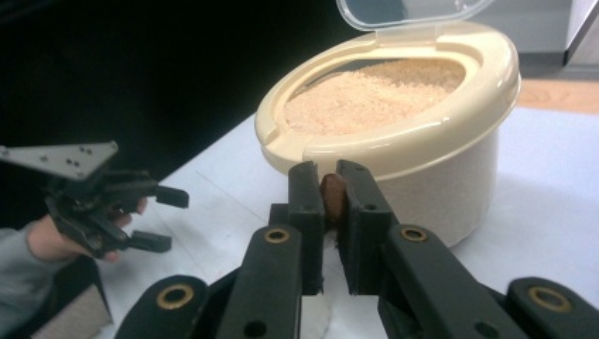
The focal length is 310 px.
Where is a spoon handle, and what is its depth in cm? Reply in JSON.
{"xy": [332, 195], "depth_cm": 9.5}
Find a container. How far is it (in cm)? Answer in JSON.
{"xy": [416, 149], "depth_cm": 17.0}
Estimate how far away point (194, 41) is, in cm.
116.4
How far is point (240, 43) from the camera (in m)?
1.288
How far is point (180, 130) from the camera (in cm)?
124.4
